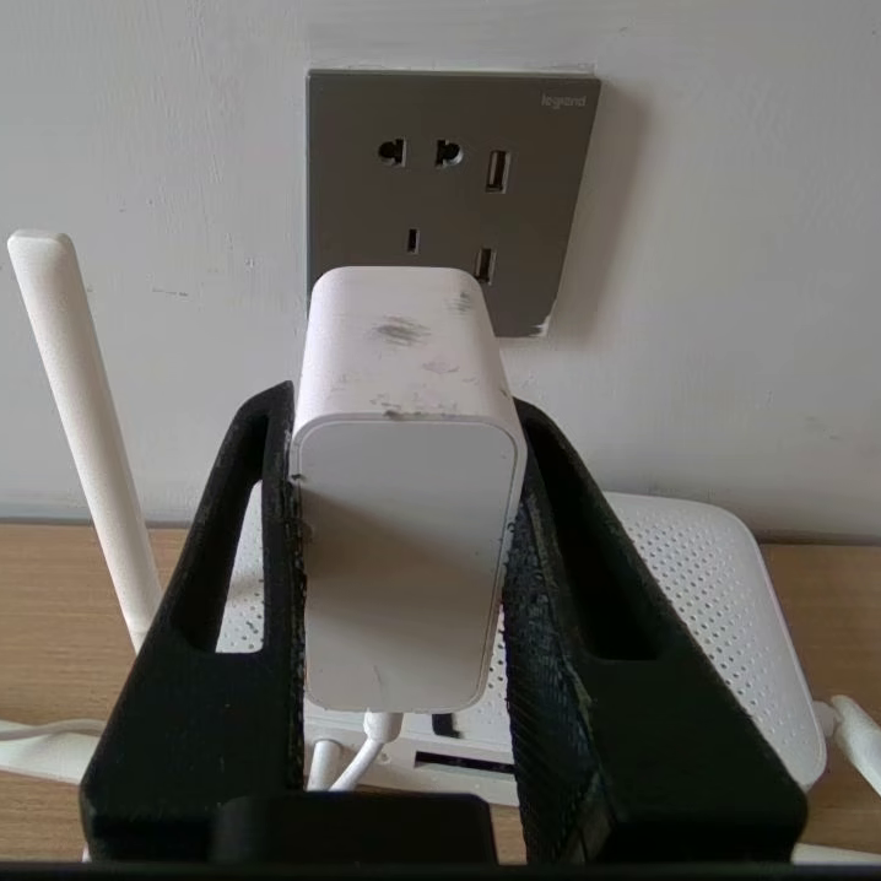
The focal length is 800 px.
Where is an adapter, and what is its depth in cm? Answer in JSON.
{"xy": [405, 490], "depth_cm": 10.4}
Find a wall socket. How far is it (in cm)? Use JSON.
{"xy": [453, 183], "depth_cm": 24.1}
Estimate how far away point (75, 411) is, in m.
0.196
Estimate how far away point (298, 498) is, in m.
0.105
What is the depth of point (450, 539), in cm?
10.8
